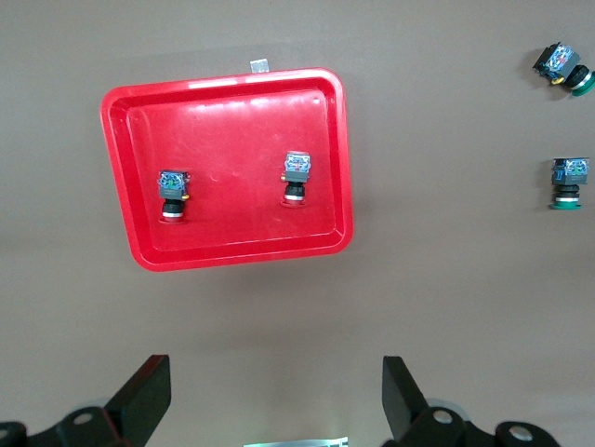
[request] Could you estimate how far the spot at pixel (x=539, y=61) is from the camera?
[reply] 50.5 cm.
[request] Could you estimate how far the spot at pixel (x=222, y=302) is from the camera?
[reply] 58.5 cm.
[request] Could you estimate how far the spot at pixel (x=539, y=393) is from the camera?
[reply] 65.8 cm.
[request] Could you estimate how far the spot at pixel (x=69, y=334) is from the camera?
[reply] 58.7 cm.
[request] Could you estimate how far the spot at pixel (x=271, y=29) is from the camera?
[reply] 48.8 cm.
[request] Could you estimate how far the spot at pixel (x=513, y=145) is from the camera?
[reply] 54.3 cm.
